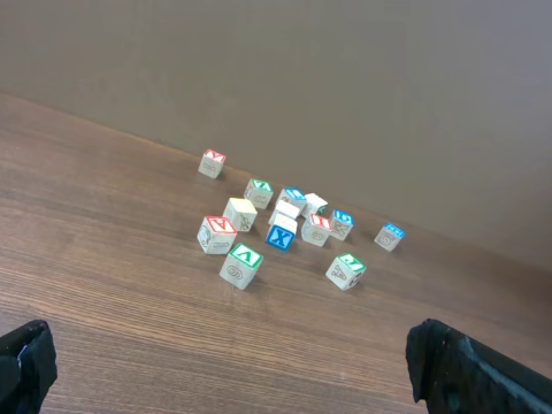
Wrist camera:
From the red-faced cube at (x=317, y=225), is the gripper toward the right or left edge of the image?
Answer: Left.
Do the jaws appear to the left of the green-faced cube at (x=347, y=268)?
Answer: Yes.
